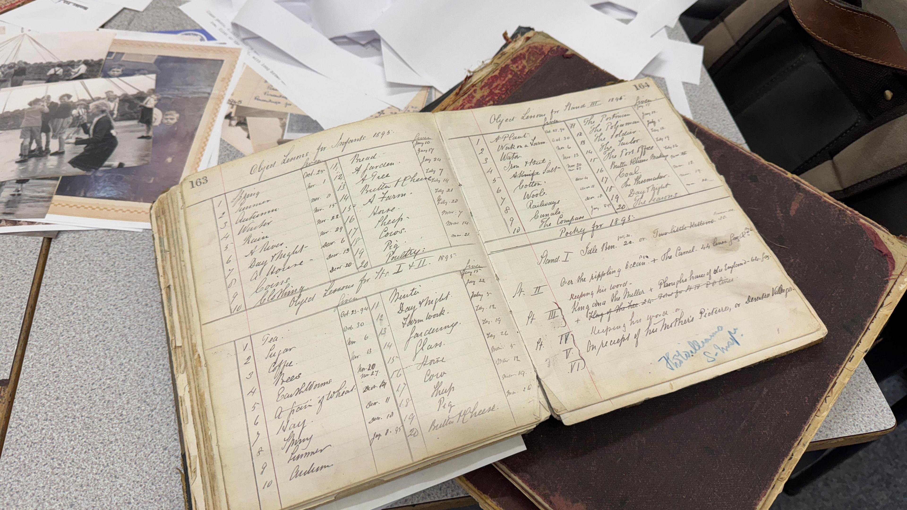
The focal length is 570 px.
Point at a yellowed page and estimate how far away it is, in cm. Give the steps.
Location: (618, 248)
Edges: (482, 109), (738, 367)
Size in the image = sqrt((738 - 482)**2 + (367 - 109)**2) = 363 px
True size ~ 31.9 cm
Depth = focal length * true size / size in the image = 570 * 31.9 / 363 = 50.1 cm
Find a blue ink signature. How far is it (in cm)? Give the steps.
Location: (699, 347)
Edges: (658, 360), (742, 335)
Size in the image = sqrt((742 - 658)**2 + (360 - 335)**2) = 88 px
True size ~ 7.1 cm
Depth = focal length * true size / size in the image = 570 * 7.1 / 88 = 46.0 cm
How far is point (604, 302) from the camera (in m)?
0.473
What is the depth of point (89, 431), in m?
0.491
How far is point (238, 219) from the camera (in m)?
0.476
